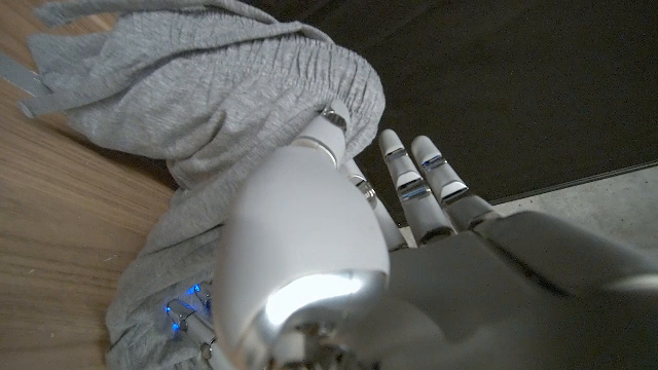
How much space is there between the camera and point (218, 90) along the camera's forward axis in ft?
0.45

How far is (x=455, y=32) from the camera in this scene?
0.36m

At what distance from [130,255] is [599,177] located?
1.03 metres

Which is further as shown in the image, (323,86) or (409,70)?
(409,70)

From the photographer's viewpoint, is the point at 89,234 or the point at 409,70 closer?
the point at 89,234

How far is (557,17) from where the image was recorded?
33.8 cm

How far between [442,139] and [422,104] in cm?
11.9

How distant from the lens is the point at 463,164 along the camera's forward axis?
612 millimetres

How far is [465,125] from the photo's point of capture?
1.652 ft

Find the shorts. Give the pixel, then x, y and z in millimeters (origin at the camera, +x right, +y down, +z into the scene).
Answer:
[206,93], at (-75, -57, 137)

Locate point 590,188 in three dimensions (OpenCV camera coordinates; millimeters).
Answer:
(793, -21, 693)

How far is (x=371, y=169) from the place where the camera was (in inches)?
25.82

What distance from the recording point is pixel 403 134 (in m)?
0.53

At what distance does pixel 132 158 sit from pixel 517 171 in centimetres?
81.9

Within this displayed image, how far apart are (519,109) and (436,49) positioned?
234mm

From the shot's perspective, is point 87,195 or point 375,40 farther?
point 375,40

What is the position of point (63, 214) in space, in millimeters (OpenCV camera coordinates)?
(-210, 13, 180)

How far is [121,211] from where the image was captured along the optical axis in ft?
0.70
